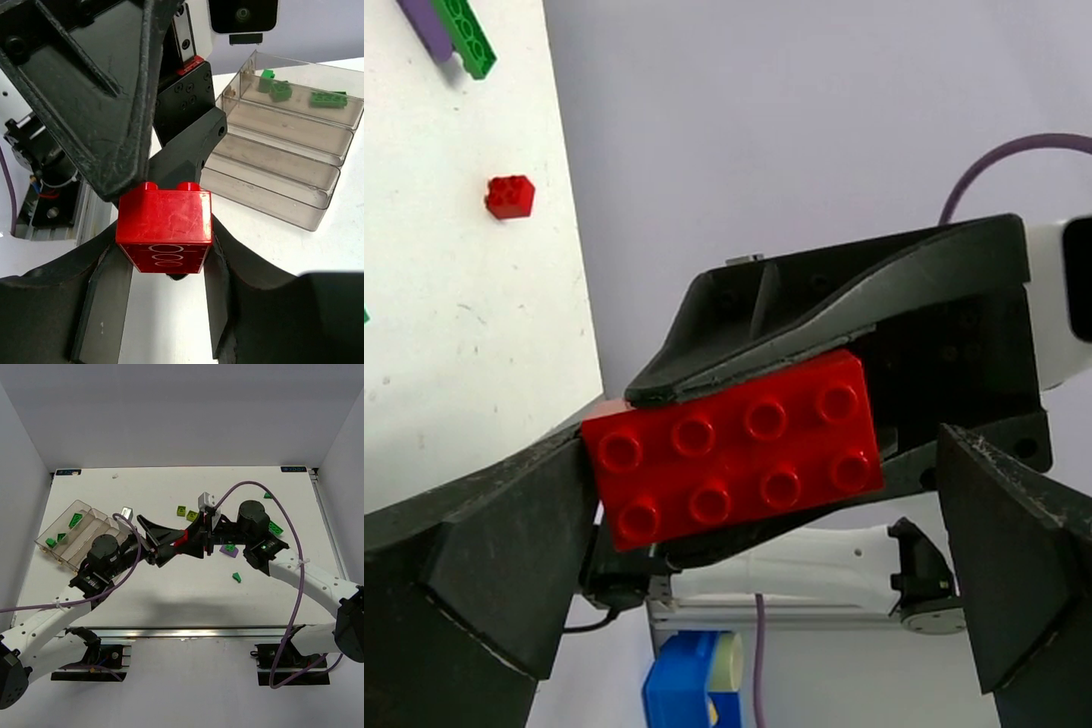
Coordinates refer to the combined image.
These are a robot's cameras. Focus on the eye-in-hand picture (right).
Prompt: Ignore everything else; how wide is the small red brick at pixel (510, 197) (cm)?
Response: 3.9 cm

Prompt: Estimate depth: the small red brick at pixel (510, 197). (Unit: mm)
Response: 513 mm

